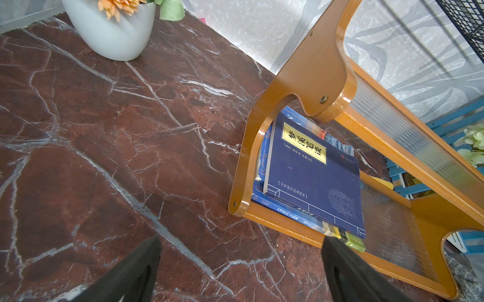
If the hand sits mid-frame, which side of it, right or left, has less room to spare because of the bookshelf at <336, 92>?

right

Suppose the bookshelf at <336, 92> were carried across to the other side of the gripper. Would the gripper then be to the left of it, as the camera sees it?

no

